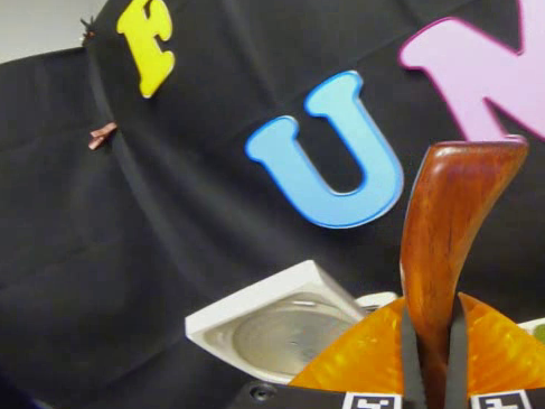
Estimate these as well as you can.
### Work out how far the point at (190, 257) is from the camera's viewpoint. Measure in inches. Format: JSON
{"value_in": 37.4}

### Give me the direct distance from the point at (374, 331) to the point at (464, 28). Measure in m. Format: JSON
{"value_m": 0.561}

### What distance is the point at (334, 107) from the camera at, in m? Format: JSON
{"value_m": 0.652}

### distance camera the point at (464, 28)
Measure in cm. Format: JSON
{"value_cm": 44.9}

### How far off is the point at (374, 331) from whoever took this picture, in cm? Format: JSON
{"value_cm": 11.9}

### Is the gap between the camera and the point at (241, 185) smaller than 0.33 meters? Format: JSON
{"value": false}

